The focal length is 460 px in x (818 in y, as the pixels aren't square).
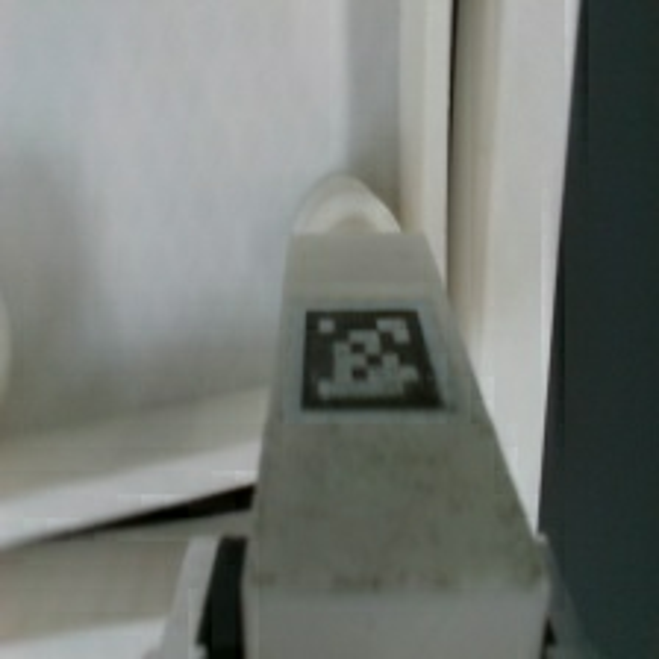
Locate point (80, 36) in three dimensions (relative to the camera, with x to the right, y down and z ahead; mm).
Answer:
(-68, -44, 126)

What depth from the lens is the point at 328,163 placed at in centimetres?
14.0

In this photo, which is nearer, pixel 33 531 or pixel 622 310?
pixel 33 531

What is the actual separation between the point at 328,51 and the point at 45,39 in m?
0.08

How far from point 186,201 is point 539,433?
0.360 feet

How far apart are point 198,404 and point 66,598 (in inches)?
1.87

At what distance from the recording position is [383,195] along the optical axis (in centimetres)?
14.4

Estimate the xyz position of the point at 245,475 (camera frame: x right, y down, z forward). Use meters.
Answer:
(-0.026, 0.025, 0.137)

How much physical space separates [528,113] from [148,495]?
0.12 metres

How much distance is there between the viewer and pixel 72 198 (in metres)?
0.13

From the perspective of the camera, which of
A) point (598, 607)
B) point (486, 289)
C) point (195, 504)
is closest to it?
point (486, 289)

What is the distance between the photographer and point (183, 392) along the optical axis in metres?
0.15

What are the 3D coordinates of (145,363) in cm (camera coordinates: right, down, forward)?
(-5.8, 0.7, 14.2)

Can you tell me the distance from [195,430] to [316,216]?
51mm

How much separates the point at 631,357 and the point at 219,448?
14.6cm

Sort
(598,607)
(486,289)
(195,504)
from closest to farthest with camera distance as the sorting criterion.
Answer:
(486,289) → (195,504) → (598,607)

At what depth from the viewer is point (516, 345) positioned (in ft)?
0.42

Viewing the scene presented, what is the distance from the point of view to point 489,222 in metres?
0.12

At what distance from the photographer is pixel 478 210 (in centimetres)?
12.3

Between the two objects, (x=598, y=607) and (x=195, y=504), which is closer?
(x=195, y=504)

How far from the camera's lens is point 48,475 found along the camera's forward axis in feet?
0.43

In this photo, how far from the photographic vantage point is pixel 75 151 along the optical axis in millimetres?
131
